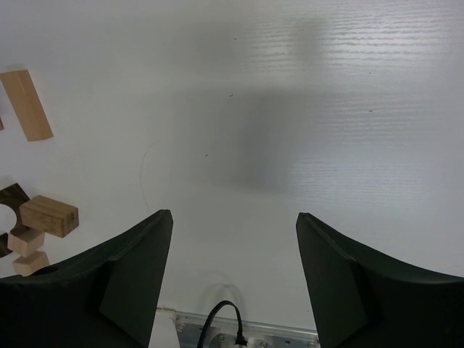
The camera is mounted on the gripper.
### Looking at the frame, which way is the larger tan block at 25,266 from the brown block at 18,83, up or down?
down

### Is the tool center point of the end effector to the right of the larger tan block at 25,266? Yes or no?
Yes

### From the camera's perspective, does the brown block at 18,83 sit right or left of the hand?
left

